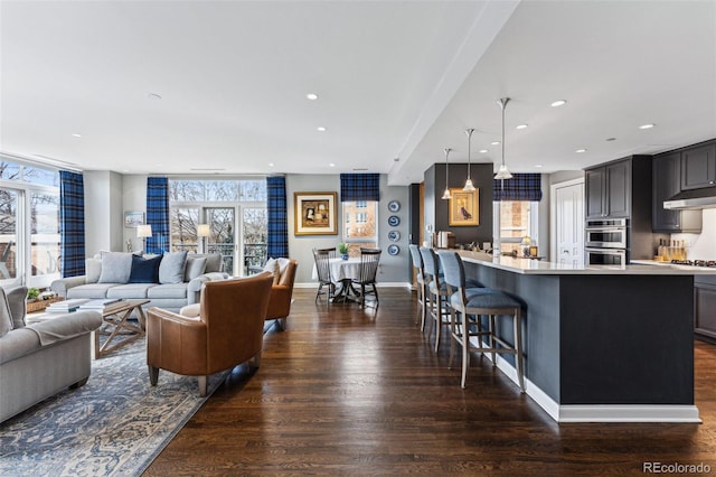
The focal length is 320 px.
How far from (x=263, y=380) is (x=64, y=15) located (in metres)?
2.86

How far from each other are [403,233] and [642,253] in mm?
4024

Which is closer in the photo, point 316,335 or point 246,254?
point 316,335

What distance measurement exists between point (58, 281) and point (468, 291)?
5226 mm

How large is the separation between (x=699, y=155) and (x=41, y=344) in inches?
257

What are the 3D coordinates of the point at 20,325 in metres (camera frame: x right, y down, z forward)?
(-2.31, 0.59, 2.16)

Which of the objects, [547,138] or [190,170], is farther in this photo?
[190,170]

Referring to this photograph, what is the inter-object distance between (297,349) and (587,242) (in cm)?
492

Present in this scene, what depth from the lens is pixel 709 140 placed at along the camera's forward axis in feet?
11.8

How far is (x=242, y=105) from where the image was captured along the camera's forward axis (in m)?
3.34

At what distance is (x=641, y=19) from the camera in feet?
5.20

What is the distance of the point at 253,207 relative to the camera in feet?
23.6

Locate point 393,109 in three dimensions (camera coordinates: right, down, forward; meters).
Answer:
(0.38, -1.40, 3.42)

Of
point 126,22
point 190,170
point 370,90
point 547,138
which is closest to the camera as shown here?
point 126,22

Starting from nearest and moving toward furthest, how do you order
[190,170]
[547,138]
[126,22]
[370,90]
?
[126,22] < [370,90] < [547,138] < [190,170]

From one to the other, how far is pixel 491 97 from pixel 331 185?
4.94 meters

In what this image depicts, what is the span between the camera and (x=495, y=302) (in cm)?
245

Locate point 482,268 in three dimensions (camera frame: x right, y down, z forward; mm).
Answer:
(1328, 316, 3363)

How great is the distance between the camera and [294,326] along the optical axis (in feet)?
13.7

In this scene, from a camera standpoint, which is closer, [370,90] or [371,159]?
[370,90]

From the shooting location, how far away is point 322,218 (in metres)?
7.07

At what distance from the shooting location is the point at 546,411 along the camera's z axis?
2.14 m

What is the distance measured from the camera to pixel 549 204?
659 cm
